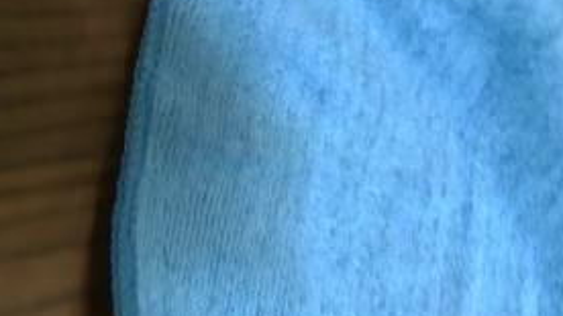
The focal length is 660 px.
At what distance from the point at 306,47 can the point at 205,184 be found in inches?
2.18

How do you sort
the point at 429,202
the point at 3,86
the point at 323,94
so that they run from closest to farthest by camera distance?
the point at 3,86 → the point at 323,94 → the point at 429,202

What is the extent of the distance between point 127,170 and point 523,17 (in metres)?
0.154

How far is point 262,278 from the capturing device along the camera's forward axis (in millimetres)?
178

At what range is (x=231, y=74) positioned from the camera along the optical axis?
0.183 metres

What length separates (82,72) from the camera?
0.516ft

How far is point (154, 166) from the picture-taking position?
16.2cm

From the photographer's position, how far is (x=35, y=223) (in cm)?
14.5

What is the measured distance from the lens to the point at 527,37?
0.239 m

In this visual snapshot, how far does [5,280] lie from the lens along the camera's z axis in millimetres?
139

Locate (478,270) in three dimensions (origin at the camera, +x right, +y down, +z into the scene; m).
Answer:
(0.070, 0.040, 0.235)

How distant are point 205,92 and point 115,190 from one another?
3.6 centimetres

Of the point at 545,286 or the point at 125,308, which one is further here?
the point at 545,286

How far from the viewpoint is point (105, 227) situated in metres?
0.155

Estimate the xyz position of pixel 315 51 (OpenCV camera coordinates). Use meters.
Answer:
(0.010, -0.031, 0.202)

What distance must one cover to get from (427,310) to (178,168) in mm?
100

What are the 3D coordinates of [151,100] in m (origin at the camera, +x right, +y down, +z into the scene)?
(-0.032, -0.014, 0.164)

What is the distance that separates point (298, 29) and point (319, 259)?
6.8 centimetres

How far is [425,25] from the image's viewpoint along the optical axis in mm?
230

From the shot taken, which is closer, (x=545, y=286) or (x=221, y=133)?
(x=221, y=133)

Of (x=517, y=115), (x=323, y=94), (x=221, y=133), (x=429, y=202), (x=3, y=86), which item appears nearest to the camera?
(x=3, y=86)

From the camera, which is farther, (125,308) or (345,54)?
(345,54)

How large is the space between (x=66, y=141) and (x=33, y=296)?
0.118 feet
